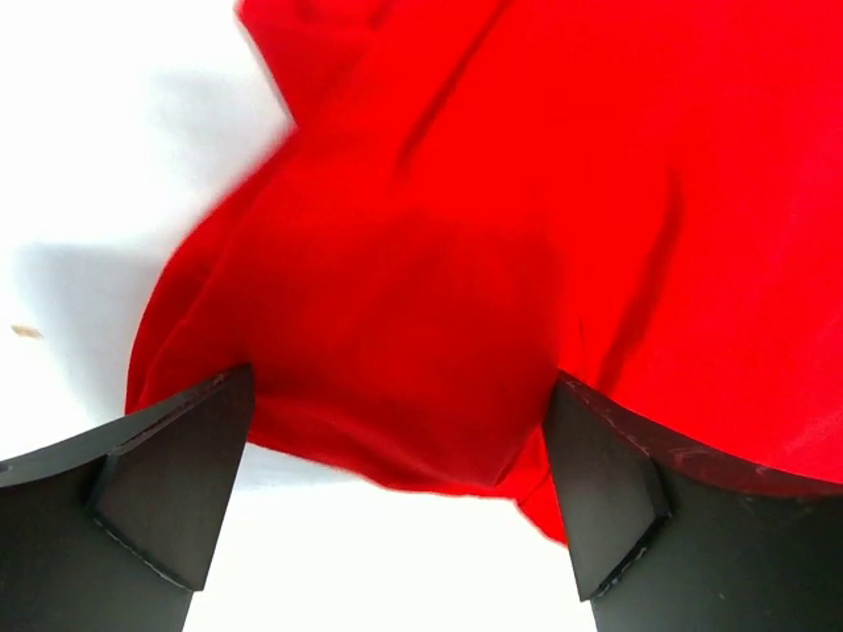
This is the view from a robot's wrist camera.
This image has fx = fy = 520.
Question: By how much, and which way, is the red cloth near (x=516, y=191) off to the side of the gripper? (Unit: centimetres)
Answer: For the red cloth near (x=516, y=191): 3.2 centimetres right.

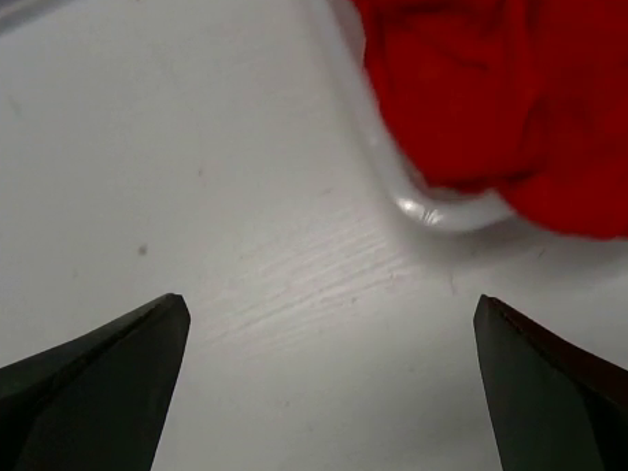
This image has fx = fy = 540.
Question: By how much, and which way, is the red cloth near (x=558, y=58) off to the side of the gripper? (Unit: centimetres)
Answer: For the red cloth near (x=558, y=58): 9.2 centimetres right.

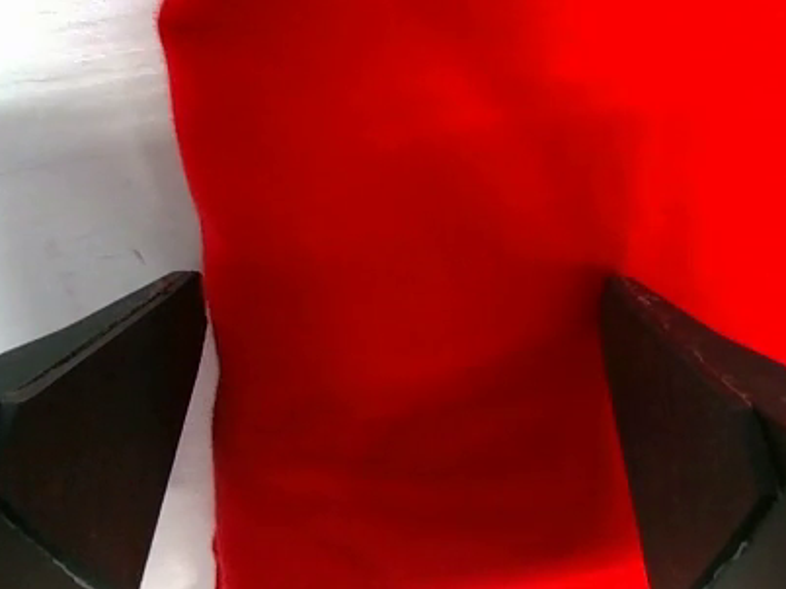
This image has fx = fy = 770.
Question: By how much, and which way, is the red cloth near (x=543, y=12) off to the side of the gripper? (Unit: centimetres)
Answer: For the red cloth near (x=543, y=12): 2.6 centimetres right.

